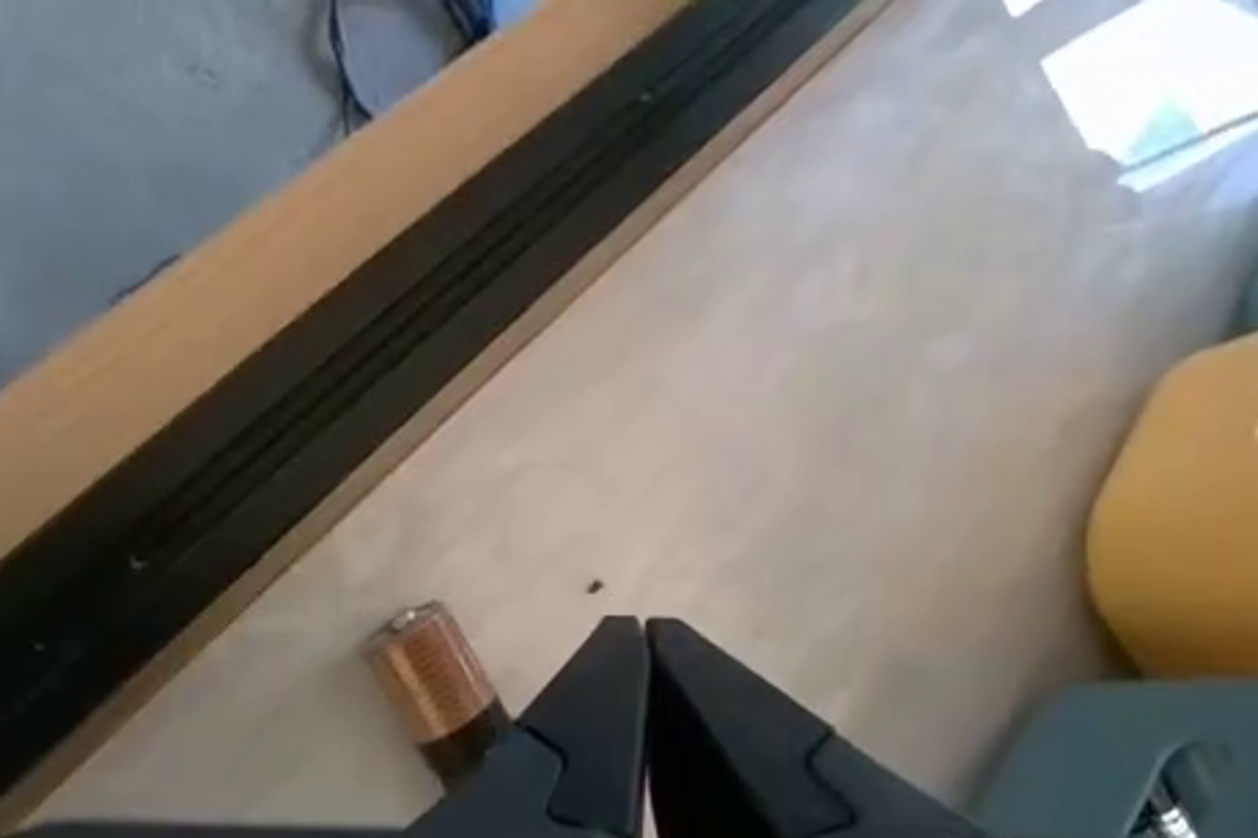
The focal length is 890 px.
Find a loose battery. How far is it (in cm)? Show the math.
Location: (435, 682)
Edge pixels: (400, 714), (481, 668)
Size in the image = √((481 − 400)² + (714 − 668)²) = 93 px
Real size ≈ 1.3 cm
Depth = focal length × real size ÷ size in the image = 890 × 1.3 ÷ 93 = 12.4 cm
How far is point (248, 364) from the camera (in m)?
0.11
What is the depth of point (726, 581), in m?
0.16
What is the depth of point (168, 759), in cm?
11.9
